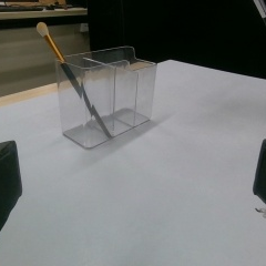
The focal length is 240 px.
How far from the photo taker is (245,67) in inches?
47.40

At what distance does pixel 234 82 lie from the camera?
56.2cm

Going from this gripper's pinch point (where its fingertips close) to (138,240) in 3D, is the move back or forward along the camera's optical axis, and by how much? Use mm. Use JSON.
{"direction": "forward", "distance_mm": 74}

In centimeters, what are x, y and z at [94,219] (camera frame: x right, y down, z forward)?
(-3.3, 7.3, 20.1)

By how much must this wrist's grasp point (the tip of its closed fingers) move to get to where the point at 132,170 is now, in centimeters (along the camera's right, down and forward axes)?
(-0.1, 3.3, 14.8)

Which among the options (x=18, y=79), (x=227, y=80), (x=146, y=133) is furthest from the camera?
(x=18, y=79)

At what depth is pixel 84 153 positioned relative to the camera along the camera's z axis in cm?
28.2

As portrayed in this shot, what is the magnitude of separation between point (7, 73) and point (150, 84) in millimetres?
1429

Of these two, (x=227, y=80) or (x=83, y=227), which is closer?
(x=83, y=227)

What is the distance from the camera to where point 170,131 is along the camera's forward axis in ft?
1.13

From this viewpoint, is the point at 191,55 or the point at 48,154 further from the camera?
the point at 191,55

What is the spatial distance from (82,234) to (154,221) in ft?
0.20

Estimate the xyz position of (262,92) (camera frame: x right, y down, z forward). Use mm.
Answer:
(261, -82, 510)

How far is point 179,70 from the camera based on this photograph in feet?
2.07

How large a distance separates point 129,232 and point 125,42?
60.47 inches

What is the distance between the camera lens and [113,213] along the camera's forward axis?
209 mm

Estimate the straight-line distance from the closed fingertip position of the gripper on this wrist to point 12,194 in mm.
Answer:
56

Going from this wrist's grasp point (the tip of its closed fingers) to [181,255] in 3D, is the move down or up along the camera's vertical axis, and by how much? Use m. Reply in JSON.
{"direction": "down", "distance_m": 0.083}

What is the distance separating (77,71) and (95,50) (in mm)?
1316

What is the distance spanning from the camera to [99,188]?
234 mm

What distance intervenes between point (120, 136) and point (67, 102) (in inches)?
3.32

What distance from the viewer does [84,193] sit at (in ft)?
0.74

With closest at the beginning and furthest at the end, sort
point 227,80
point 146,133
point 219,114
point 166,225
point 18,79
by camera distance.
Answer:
point 166,225, point 146,133, point 219,114, point 227,80, point 18,79

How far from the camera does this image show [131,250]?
18.0 centimetres

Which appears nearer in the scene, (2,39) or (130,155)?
(130,155)

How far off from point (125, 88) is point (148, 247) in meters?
0.18

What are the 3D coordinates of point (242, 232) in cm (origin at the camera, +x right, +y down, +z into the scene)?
(8.9, 8.1, 20.4)
